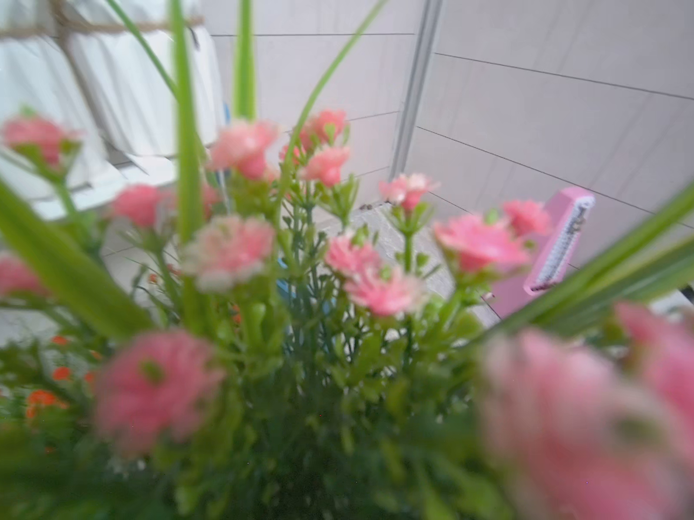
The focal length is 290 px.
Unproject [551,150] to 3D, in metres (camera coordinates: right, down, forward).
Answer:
(0.352, -0.177, 0.533)

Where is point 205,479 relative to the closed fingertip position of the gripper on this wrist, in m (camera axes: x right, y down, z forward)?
(-0.027, -0.005, -0.029)

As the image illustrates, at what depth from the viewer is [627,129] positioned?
456 millimetres

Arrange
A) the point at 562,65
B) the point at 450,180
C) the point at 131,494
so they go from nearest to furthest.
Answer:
the point at 131,494 < the point at 562,65 < the point at 450,180

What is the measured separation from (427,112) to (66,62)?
61.7cm

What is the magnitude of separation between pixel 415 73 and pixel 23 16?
599mm

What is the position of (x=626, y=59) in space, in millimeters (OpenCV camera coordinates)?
(384, -259, 434)

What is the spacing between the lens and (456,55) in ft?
1.93

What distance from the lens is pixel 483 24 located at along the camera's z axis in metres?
0.54

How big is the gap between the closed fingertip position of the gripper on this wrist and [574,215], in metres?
0.46

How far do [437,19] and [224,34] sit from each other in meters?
0.41

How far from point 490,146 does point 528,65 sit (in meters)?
0.13

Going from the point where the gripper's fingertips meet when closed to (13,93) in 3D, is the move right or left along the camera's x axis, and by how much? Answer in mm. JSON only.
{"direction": "left", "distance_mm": 356}

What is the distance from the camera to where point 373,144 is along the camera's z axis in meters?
0.66

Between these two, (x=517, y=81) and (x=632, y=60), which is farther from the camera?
(x=517, y=81)

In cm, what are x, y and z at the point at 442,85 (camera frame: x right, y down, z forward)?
(19.6, -33.9, 62.7)

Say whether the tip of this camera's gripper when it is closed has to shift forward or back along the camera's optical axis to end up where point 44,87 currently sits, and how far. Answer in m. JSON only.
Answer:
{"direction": "forward", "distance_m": 0.216}

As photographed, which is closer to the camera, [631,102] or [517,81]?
[631,102]

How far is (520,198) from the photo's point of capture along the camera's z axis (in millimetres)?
596

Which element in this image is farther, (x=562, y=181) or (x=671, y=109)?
(x=562, y=181)

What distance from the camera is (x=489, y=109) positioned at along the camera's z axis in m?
0.58

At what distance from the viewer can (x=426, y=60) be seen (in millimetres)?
620

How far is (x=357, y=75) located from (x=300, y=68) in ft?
0.40

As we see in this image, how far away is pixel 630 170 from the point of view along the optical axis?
46.9cm

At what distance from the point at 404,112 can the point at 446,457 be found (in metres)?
0.71

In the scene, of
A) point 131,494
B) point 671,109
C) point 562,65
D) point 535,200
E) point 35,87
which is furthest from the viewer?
point 535,200

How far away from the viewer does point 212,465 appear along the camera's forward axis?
2.48 inches
